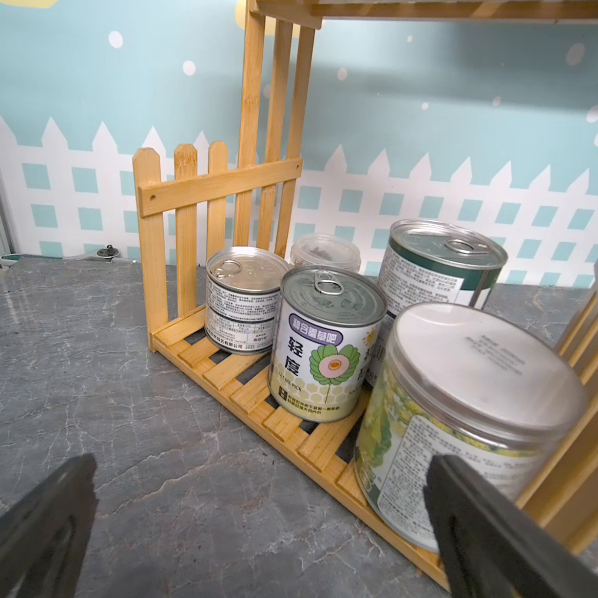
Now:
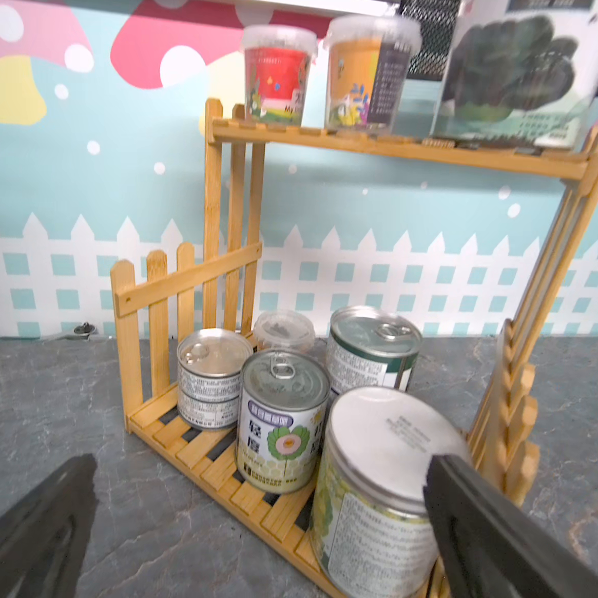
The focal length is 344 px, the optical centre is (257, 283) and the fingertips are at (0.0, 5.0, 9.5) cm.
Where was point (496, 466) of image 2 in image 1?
out of view
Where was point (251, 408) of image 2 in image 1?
[292, 323]
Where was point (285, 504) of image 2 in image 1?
[325, 433]
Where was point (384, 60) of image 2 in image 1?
out of view
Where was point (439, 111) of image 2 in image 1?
out of view
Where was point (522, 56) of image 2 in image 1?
out of view
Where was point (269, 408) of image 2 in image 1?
[316, 322]
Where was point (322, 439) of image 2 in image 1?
[375, 362]
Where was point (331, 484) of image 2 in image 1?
[392, 407]
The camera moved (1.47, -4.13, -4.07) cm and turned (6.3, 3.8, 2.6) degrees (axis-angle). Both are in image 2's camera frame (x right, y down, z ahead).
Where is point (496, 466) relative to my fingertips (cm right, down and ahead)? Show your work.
Match in image 1: out of view, so can't triangulate
Depth by eye: about 17.0 cm
Right of the camera: about 11.8 cm
Down from the camera: about 8.5 cm
Offset = (right, down, depth) - fingertips = (11.8, 8.5, 17.0) - (0.0, 5.0, 9.5) = (11.8, 3.5, 7.5) cm
Between the fingers? no
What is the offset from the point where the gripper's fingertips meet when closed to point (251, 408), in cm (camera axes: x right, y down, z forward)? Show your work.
Match in image 1: (292, 323)
Lens distortion: small, but non-square pixels can throw off triangulation
Depth by eye: about 26.6 cm
Right of the camera: about -0.5 cm
Down from the camera: about 9.1 cm
Offset = (right, down, depth) - fingertips = (-0.5, 9.1, 26.6) - (0.0, 5.0, 9.5) = (-0.5, 4.1, 17.1) cm
Between the fingers? no
